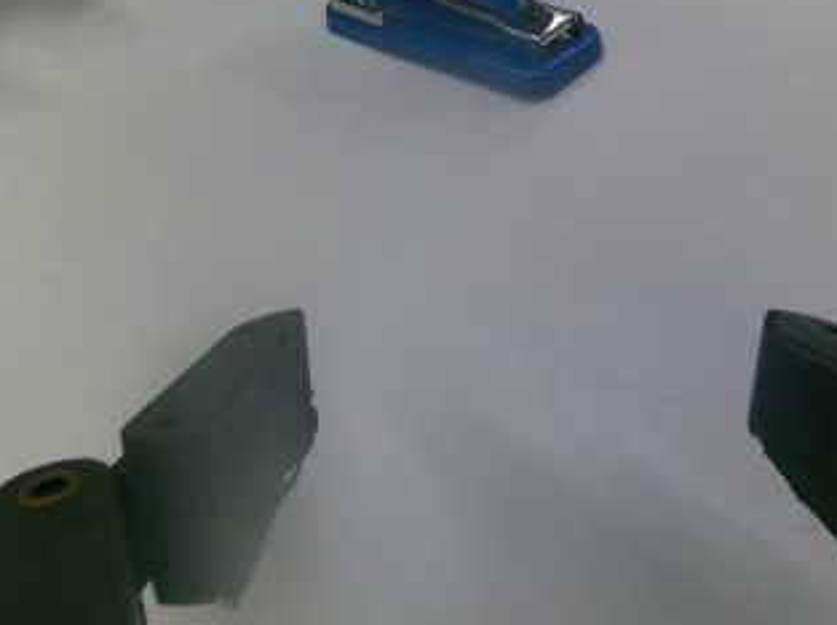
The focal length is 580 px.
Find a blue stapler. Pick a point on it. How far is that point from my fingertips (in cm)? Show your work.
Where the fingertips would meet: pixel (523, 337), depth ≈ 11.2 cm
Blue stapler: pixel (480, 30), depth ≈ 23.3 cm
Ahead = object depth - fingertip depth = 23.3 - 11.2 = 12.1 cm
Right of the fingertips ≈ -0.8 cm
Down from the fingertips ≈ -11.6 cm
Total distance = sqrt(ahead^2 + right^2 + down^2) = sqrt(12.1^2 + (-0.8)^2 + (-11.6)^2) = 16.8 cm
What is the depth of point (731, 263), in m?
0.169
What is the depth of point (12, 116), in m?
0.257
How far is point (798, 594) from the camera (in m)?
0.115
